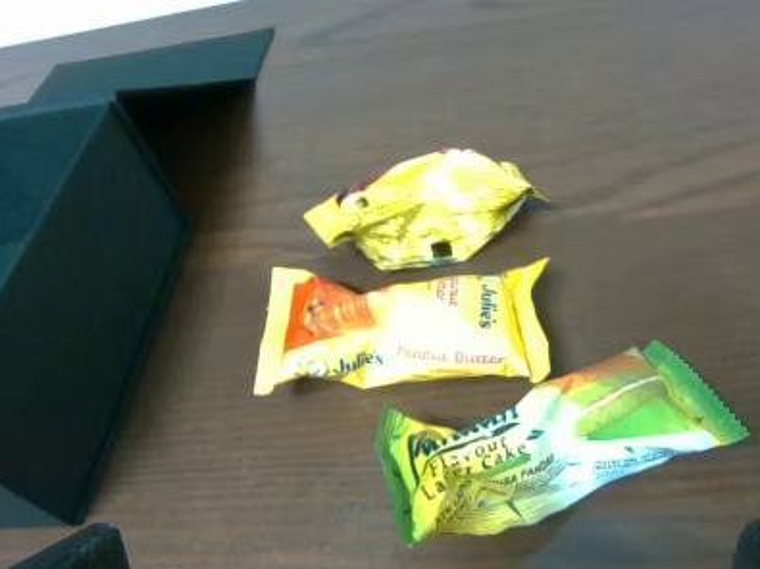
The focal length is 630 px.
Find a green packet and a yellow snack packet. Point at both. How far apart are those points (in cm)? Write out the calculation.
Green packet: at (608, 420), depth ≈ 20.9 cm
Yellow snack packet: at (441, 327), depth ≈ 25.2 cm
Gap across the image ≈ 6.3 cm
Depth gap = 25.2 - 20.9 = 4.3 cm
Total distance = √(gap across the image² + depth gap²) = √(6.3² + 4.3²) = 7.6 cm
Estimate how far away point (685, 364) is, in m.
0.24
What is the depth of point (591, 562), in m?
0.20
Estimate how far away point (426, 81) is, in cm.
40.3
